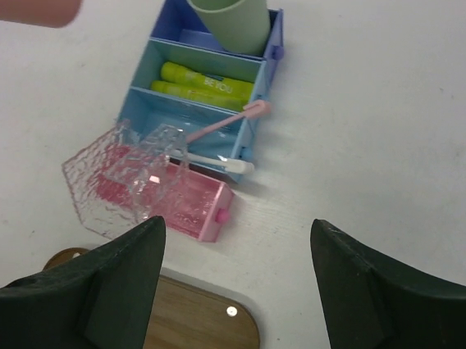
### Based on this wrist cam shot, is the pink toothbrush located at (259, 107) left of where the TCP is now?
No

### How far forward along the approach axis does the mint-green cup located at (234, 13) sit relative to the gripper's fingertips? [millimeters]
Roughly 276 millimeters

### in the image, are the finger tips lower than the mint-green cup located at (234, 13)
Yes

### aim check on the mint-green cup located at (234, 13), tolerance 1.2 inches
Yes

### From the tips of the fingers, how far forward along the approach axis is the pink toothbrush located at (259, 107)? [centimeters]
Roughly 22.1 centimeters

